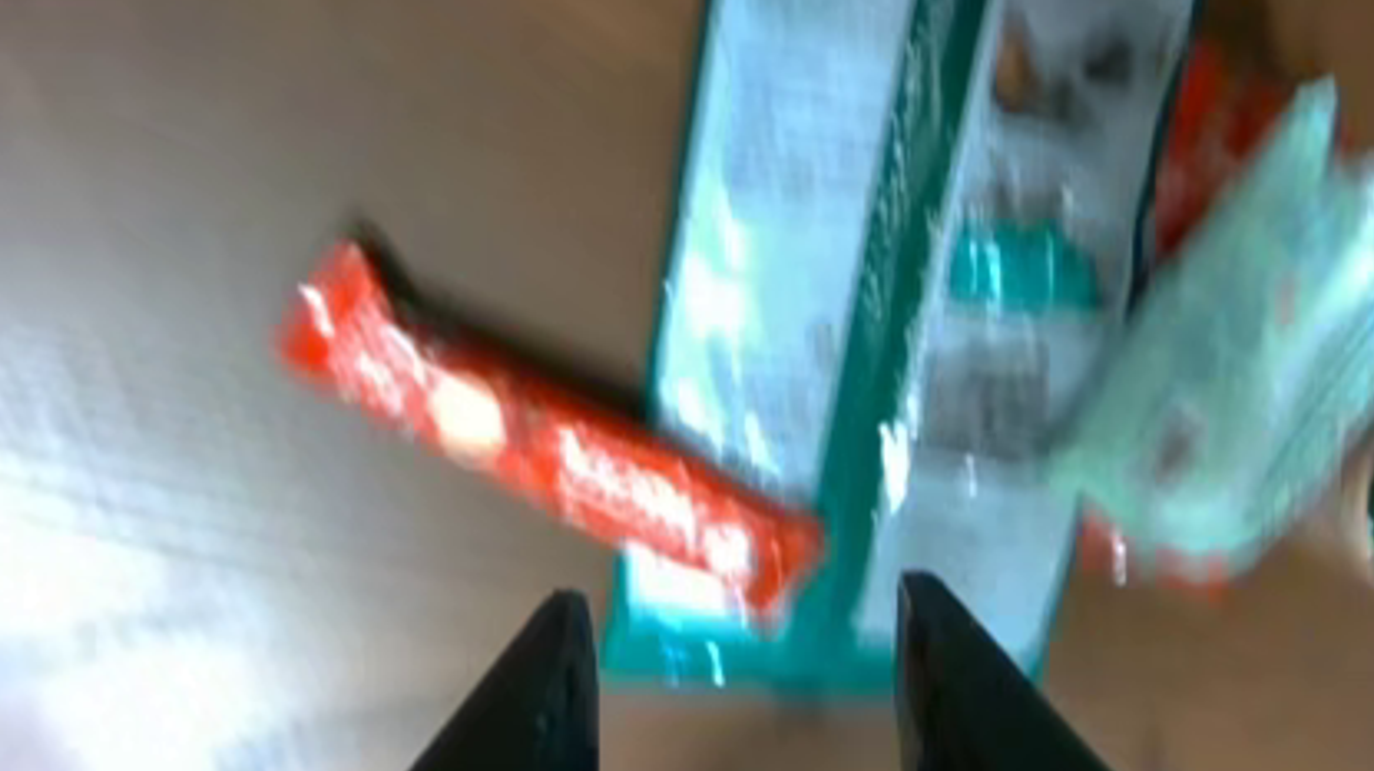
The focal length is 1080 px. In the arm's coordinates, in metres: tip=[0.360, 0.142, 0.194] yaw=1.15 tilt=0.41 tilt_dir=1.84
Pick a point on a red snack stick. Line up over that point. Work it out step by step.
Red snack stick: at (455, 388)
Going straight down, the gripper lands at: (483, 284)
Error right in the image ≈ -0.009 m
Error up in the image ≈ -0.027 m
Image right, in the arm's axes = (cos(yaw), sin(yaw)) = (cos(1.15), sin(1.15)) = (0.408, 0.913)
Image up, in the arm's axes = (-sin(yaw), cos(yaw)) = (-0.913, 0.408)
Move = error right × image right + error up × image up = -0.009 × (0.408, 0.913) + (-0.027) × (-0.913, 0.408) = (0.021, -0.019) m
Target = tip + move = (0.360, 0.142) + (0.021, -0.019) = (0.381, 0.123) m
Distance to move = √(0.021² + (-0.019)²) = 0.028 m
Lined up already (within 0.02 m)? 0.028 ≥ 0.02, so no
